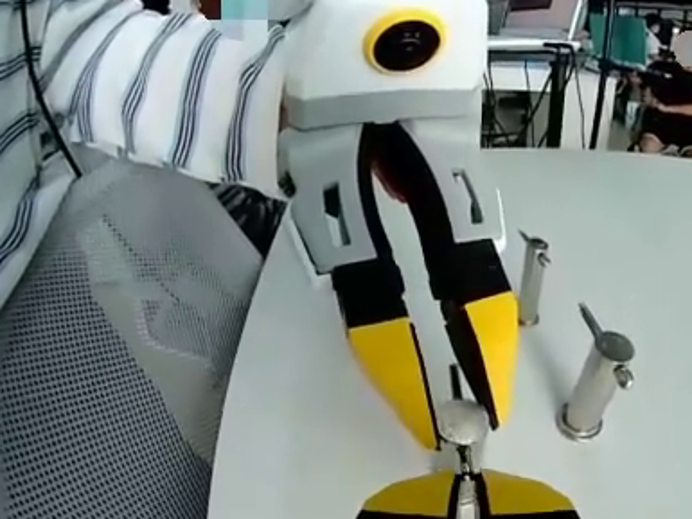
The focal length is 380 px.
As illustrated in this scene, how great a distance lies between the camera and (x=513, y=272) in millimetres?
283

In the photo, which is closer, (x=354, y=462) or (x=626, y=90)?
(x=354, y=462)

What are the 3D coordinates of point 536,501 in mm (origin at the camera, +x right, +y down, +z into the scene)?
(44, 60, 71)

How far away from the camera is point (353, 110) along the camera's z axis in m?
0.139

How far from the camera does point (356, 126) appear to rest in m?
0.149

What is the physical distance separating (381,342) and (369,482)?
94 mm

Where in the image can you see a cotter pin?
(586, 320)

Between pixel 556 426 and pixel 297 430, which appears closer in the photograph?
pixel 556 426

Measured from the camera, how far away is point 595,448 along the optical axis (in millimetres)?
148

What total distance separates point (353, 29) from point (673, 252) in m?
0.356

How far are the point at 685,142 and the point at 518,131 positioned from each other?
1.210 meters

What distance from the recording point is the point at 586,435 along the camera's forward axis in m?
0.152

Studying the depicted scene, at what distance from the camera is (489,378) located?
120 mm

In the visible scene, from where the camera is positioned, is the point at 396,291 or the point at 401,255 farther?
the point at 401,255

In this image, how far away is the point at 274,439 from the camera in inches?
7.81

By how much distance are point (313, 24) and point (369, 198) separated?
0.069m

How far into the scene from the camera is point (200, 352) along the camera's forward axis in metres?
0.270

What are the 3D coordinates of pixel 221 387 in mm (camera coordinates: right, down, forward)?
(-99, 91, 269)
